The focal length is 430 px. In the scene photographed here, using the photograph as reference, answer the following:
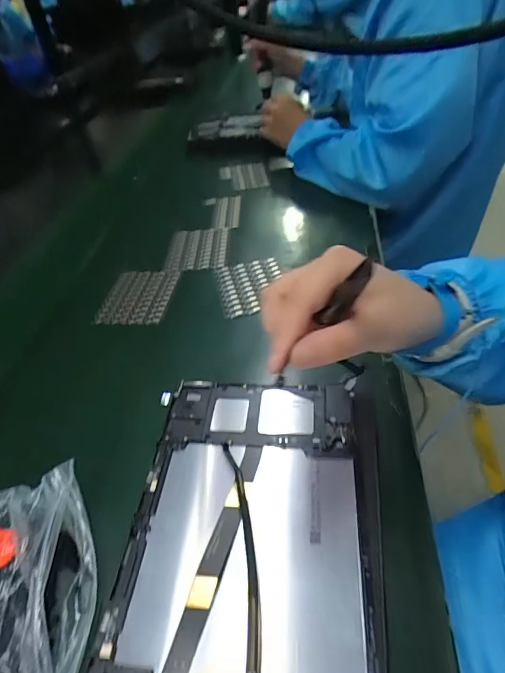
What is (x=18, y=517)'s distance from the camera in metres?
0.29

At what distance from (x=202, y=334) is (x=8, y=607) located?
0.28 meters

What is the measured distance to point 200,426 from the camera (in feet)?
1.09

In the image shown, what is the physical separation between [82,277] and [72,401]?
2.083ft

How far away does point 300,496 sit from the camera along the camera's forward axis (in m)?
0.28

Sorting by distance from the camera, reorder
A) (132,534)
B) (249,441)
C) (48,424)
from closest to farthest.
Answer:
(132,534) < (249,441) < (48,424)

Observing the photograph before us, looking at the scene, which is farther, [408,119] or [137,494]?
[137,494]

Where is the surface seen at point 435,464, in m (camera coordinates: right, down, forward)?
(0.478, 0.335, 1.120)

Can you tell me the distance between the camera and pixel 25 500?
296 mm

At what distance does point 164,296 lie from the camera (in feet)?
1.64

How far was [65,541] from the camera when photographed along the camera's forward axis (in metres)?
0.29

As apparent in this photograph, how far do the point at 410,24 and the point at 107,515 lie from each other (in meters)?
0.71

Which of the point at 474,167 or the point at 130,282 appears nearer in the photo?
the point at 130,282

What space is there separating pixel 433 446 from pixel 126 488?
826 millimetres

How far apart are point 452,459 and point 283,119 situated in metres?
0.92

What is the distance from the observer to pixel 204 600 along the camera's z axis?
0.24 metres

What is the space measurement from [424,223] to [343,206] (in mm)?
129

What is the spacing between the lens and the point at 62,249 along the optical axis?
1.08 meters

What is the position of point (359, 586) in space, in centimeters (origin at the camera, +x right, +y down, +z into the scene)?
(5.9, 13.8, 23.8)

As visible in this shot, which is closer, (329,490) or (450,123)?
(329,490)

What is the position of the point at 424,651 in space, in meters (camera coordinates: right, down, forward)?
(0.135, 0.247, 0.336)

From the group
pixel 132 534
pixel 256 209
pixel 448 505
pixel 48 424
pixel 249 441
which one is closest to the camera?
pixel 132 534

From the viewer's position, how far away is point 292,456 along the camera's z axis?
308mm
